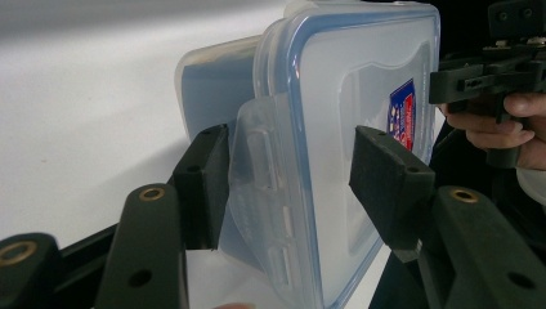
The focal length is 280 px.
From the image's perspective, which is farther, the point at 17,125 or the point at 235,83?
the point at 17,125

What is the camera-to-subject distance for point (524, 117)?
9.78 inches

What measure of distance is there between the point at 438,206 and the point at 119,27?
0.207 meters

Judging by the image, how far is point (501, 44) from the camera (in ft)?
0.815

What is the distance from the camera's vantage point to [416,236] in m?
0.081

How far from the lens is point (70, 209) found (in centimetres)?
12.9

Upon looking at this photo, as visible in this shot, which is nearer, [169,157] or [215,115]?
[215,115]

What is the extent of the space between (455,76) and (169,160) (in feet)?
0.670

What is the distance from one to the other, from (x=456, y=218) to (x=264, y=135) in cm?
5.7

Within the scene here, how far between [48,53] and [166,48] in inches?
2.76

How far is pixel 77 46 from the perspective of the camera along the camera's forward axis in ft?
0.533

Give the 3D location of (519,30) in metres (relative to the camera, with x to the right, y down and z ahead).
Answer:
(0.212, -0.107, 0.240)

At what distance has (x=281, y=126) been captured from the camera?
8.7 centimetres

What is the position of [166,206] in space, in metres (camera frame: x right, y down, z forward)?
(-0.026, 0.013, 0.067)

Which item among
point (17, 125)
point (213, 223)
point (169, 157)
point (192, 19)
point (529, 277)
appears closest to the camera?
point (529, 277)

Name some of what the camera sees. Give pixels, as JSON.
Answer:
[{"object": "container", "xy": [361, 77]}]

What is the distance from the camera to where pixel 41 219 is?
12.2 centimetres

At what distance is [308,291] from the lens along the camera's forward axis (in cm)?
10.5
